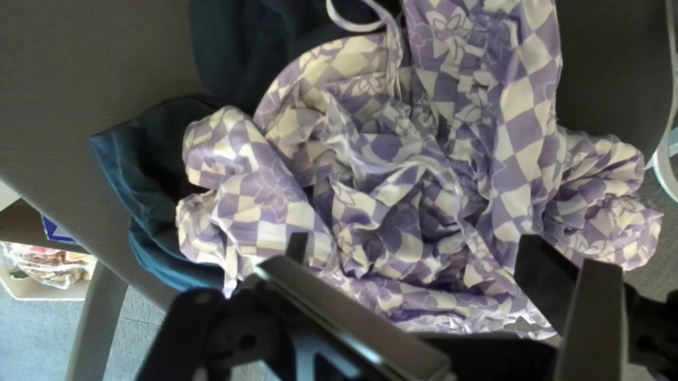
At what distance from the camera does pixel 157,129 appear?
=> 25.3 centimetres.
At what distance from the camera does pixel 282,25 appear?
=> 22.3 centimetres.
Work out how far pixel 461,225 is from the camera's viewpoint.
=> 19.8 centimetres.
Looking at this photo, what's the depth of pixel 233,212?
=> 21.7 centimetres.
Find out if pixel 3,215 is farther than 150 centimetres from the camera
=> No.
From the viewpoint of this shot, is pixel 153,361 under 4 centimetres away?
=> No.
